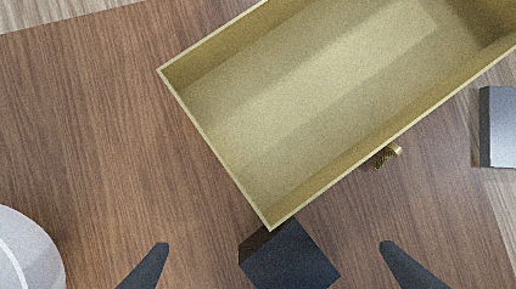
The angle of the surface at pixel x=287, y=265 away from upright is 90 deg.
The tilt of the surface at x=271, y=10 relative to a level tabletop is 90 deg.
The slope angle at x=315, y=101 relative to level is 0 deg.
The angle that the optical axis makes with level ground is 84 deg.
